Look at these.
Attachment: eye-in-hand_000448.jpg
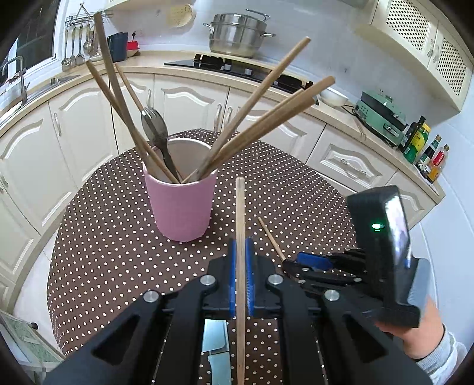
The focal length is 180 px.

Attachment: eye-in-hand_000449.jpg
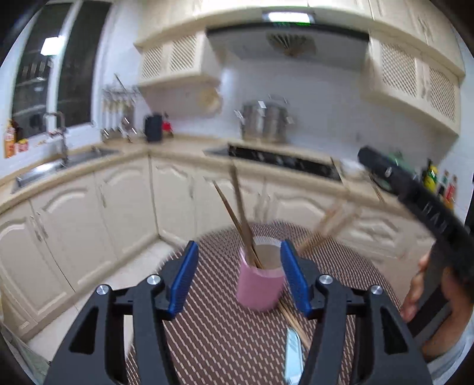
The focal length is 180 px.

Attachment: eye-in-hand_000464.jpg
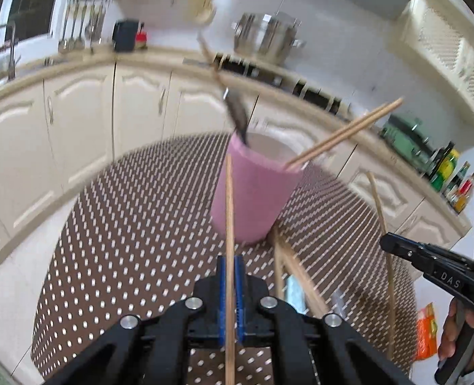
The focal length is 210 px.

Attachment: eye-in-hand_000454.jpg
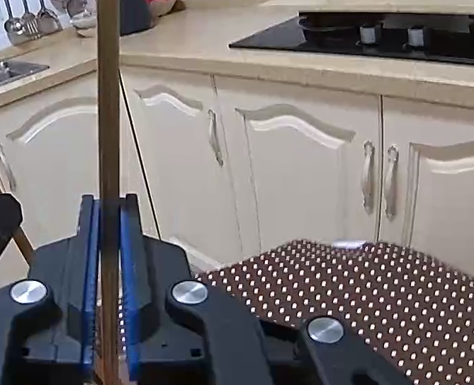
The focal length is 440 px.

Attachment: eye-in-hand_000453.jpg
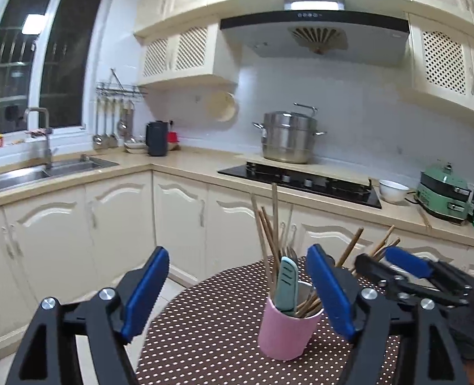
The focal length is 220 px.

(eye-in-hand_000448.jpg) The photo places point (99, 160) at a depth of 99.0 cm.
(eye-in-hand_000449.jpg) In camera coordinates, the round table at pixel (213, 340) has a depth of 22.6 cm.
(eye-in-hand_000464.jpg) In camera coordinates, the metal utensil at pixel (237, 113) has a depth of 19.9 cm.
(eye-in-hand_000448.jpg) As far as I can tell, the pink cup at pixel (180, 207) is 18.3 cm from the camera.
